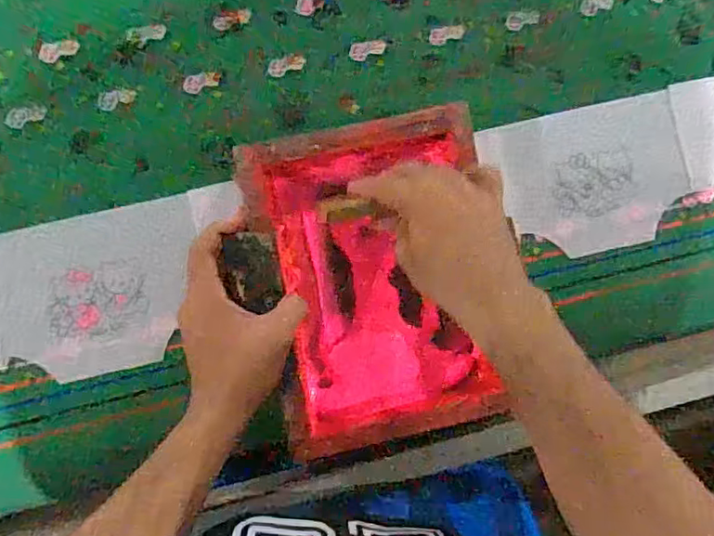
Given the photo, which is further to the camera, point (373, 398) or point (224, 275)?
point (373, 398)

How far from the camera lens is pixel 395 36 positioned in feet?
1.825

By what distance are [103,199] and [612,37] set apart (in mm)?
522

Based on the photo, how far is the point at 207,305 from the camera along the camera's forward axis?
1.461 ft

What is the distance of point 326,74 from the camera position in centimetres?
54.9

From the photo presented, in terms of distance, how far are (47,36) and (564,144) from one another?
1.625 feet

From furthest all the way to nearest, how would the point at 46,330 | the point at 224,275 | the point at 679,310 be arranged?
the point at 679,310
the point at 46,330
the point at 224,275

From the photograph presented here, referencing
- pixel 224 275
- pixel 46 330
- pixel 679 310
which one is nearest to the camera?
pixel 224 275

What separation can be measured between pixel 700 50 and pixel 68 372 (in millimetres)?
692

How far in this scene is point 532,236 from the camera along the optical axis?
56.1 centimetres

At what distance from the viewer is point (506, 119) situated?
57.1 centimetres

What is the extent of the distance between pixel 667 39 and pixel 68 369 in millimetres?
664

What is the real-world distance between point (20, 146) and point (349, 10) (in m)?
0.323

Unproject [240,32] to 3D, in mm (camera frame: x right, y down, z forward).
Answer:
(-109, -220, 539)

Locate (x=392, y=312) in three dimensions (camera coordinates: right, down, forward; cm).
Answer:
(3.3, 4.1, 54.1)

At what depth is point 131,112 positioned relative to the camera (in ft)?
1.740

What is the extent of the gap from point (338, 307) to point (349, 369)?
2.29 inches

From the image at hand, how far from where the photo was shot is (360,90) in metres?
0.553

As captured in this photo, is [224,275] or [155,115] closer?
[224,275]

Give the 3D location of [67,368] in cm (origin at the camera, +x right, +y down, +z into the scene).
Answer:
(-25.8, 8.9, 52.0)

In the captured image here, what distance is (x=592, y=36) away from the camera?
582 mm

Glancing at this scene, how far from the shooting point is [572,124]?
57.9cm

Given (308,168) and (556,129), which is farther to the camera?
(556,129)
